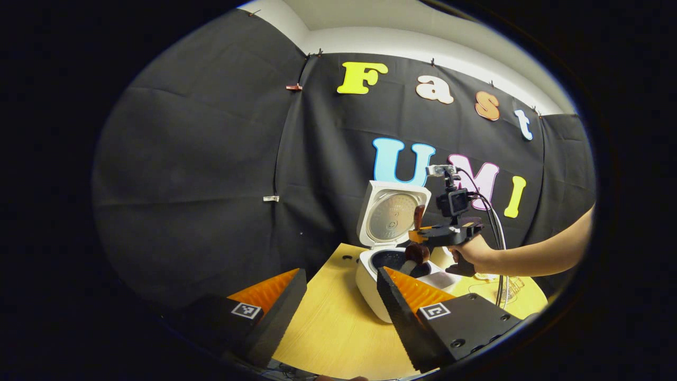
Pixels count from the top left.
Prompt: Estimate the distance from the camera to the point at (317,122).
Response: Around 832 millimetres.

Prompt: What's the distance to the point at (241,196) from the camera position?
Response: I'd estimate 639 millimetres.

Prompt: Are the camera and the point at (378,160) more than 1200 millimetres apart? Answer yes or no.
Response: No

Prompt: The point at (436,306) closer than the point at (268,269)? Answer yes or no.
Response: Yes

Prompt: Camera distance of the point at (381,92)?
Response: It's about 765 millimetres away.

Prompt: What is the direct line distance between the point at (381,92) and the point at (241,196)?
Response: Looks like 925 millimetres.

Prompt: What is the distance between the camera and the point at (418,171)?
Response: Close to 778 millimetres.

